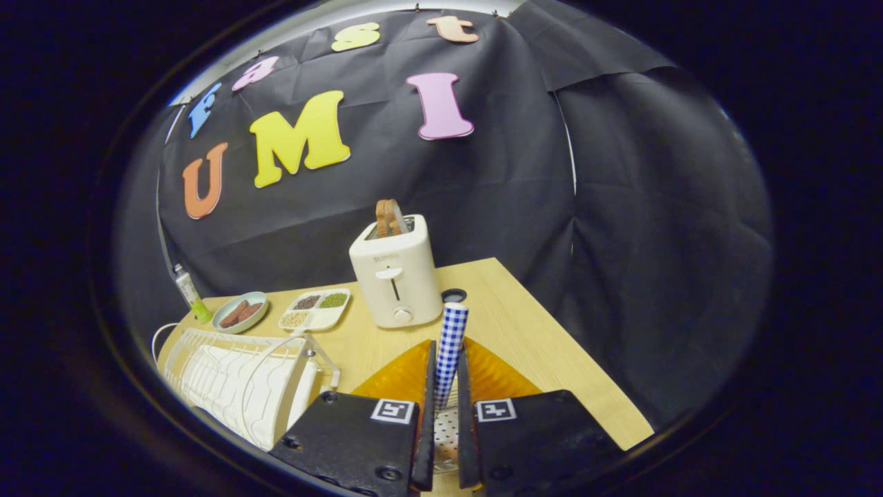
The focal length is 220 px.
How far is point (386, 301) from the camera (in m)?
0.327
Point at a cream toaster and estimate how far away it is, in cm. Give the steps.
Position in the image: (394, 264)
Edge pixels: (358, 281), (434, 265)
Apparent size = √((434 − 358)² + (281 − 265)²) = 78 px
Real size ≈ 11.9 cm
Depth = focal length × real size / apparent size = 220 × 11.9 / 78 = 33.6 cm
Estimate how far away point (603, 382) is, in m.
0.169
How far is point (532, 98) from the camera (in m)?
0.557
